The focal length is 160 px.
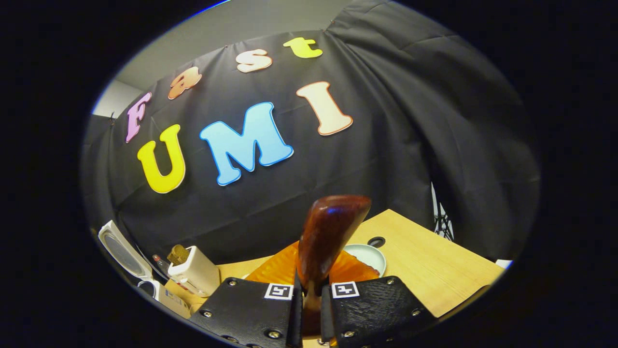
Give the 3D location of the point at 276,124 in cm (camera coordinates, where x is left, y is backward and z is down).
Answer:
(13.8, -59.2, -24.2)

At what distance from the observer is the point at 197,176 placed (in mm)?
530

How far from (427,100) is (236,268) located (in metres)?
1.065

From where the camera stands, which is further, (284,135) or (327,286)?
(284,135)

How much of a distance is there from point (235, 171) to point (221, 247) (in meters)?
0.396

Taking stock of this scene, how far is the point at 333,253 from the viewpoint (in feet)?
0.227

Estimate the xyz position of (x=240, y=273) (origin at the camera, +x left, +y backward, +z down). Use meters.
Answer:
(0.250, -0.415, 0.389)

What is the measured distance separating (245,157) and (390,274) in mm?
639

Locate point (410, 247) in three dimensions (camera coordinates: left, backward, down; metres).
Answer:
(-0.255, -0.302, 0.205)

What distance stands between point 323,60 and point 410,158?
0.707 m

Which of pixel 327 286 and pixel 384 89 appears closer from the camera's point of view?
pixel 327 286

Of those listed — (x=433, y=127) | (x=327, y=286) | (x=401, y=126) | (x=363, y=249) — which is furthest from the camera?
(x=401, y=126)

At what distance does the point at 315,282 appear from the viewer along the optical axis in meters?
0.075

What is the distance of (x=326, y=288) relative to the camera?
2.73 inches

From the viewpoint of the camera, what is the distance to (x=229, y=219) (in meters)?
0.565

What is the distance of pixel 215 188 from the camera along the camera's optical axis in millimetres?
552

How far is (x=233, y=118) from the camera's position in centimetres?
55.7

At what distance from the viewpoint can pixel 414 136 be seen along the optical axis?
0.536 m

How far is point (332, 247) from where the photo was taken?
0.068 metres

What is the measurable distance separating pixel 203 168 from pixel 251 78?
0.520 meters

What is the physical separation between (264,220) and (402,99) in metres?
0.823

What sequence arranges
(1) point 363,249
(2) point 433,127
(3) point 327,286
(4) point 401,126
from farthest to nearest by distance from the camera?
(4) point 401,126, (2) point 433,127, (1) point 363,249, (3) point 327,286

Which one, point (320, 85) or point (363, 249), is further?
point (320, 85)
